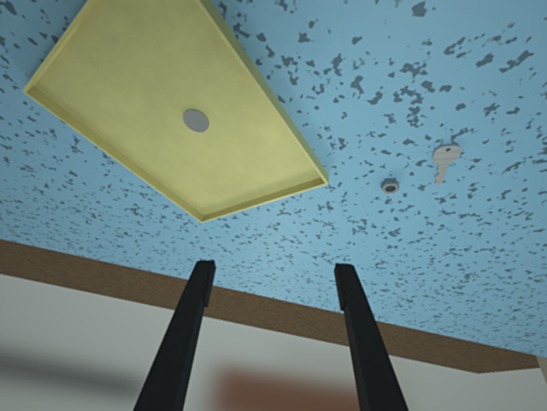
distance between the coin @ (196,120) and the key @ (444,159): 24 cm
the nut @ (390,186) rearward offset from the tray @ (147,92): 5 cm
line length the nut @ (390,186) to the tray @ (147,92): 26 cm
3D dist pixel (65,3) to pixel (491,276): 60 cm
